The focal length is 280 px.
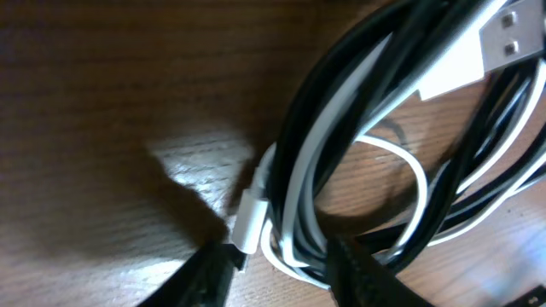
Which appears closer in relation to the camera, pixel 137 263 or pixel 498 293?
pixel 137 263

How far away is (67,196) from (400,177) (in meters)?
0.12

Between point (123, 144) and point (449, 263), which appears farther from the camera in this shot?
point (449, 263)

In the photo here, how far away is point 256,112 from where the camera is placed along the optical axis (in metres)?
0.08

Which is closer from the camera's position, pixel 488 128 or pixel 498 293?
pixel 488 128

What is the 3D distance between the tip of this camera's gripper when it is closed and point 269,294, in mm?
41

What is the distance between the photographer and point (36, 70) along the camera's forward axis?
0.172ft

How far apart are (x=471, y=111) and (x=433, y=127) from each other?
0.02m

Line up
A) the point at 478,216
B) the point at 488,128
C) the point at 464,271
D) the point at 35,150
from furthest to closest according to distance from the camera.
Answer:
the point at 464,271
the point at 478,216
the point at 488,128
the point at 35,150

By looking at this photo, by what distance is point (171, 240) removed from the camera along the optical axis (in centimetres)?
8.6

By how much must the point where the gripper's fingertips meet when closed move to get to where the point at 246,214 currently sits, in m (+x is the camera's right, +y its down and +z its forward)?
(-0.008, -0.016, -0.013)

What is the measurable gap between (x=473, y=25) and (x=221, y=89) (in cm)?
6.0

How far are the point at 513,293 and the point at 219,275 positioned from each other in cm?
46.9

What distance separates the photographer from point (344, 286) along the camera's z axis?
0.08m

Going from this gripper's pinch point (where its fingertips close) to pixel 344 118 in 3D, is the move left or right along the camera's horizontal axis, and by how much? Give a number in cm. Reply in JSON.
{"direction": "right", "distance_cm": 1.8}

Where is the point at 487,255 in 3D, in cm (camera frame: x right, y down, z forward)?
(18.3, 8.8, 23.7)

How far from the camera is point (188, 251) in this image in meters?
0.09

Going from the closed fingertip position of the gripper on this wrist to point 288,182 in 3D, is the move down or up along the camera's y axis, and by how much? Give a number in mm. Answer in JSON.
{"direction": "up", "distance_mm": 26}

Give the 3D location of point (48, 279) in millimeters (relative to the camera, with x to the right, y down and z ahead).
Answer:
(-62, 34, 75)

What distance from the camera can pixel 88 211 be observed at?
2.78 inches

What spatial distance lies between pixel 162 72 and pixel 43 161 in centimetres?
3.3

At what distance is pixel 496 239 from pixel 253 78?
0.26m

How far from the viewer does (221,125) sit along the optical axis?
0.07 m

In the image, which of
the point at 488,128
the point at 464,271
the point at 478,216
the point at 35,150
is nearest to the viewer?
the point at 35,150

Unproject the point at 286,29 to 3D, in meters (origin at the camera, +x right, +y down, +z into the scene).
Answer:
(0.003, -0.031, 0.069)

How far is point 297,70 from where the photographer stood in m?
0.07

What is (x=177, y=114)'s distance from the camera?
6.8cm
